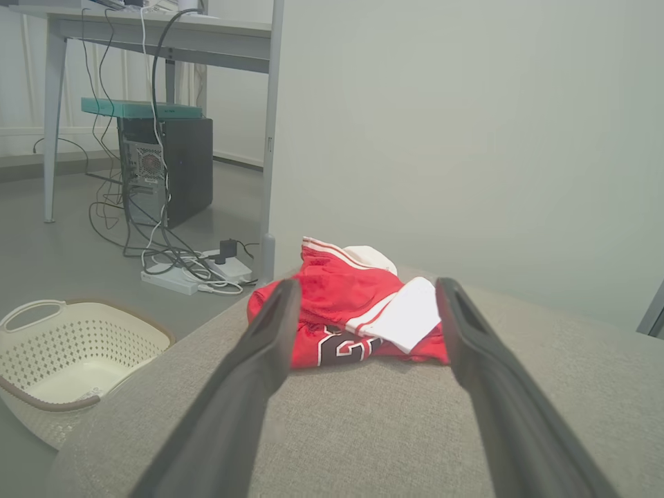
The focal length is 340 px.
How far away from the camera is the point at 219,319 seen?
1.285 ft

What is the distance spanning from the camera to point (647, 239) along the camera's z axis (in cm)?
61.0

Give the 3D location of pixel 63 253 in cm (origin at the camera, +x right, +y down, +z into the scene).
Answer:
(-93.1, 1.7, 126.6)

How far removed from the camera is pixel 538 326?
401 millimetres

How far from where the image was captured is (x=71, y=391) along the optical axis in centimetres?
71.2

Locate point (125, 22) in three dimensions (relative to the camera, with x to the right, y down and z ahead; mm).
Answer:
(-542, -598, 957)

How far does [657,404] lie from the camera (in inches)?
10.91

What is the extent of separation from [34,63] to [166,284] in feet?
4.717

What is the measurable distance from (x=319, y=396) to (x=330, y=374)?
0.083 ft

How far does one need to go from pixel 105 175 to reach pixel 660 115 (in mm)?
2458

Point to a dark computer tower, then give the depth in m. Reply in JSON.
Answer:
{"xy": [170, 169], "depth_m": 1.478}

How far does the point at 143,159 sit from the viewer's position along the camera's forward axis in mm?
1452

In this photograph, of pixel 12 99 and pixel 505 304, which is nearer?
pixel 505 304

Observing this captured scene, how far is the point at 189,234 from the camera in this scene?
1.585 metres

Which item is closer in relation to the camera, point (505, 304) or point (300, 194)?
point (505, 304)

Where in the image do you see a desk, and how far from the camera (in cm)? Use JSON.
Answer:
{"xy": [153, 33], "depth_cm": 95.0}

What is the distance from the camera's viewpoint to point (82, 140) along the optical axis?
6.551ft

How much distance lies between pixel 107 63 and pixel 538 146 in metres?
2.247

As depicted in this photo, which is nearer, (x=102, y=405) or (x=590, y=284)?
(x=102, y=405)
